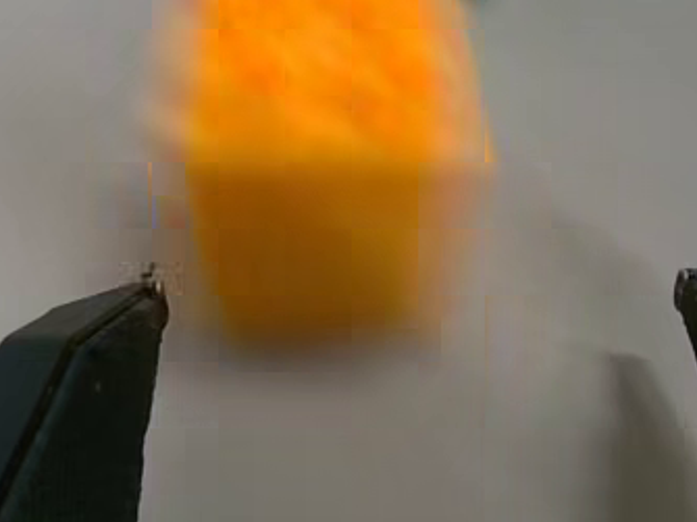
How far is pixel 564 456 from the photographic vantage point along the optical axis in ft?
0.35

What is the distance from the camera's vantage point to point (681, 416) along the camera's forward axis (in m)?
0.11

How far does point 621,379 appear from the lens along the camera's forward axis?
0.369 feet

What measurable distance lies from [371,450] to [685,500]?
1.57 inches

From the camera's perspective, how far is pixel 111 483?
0.08 metres

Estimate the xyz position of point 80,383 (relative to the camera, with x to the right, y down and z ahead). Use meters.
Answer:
(-0.024, 0.011, 0.072)

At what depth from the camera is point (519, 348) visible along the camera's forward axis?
0.378ft

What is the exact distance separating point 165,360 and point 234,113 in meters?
0.04

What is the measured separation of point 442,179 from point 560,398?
36mm

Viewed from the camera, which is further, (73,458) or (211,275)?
(211,275)

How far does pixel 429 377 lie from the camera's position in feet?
0.37

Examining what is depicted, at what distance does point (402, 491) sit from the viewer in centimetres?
10.3

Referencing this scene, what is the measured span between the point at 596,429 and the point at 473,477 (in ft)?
0.06

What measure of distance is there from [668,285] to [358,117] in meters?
0.06

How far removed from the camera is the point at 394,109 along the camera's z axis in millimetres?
97

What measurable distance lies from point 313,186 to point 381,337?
0.03m

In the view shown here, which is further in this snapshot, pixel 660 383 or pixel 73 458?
pixel 660 383

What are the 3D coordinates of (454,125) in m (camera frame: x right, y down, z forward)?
(0.013, -0.016, 0.098)

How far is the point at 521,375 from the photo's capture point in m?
0.11

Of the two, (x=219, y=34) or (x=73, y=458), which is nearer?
(x=73, y=458)

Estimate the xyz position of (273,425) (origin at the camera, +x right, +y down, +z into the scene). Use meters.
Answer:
(-0.010, 0.022, 0.107)
